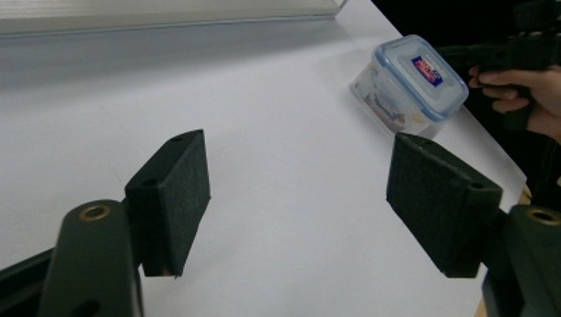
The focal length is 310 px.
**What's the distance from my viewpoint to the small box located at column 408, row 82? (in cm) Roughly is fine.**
~28cm.

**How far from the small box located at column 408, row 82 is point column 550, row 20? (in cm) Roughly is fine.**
~21cm.

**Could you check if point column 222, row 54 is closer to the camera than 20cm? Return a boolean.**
False

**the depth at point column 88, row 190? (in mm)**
~155mm.

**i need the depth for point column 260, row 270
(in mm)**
~177mm.

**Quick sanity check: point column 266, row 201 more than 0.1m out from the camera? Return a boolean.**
True

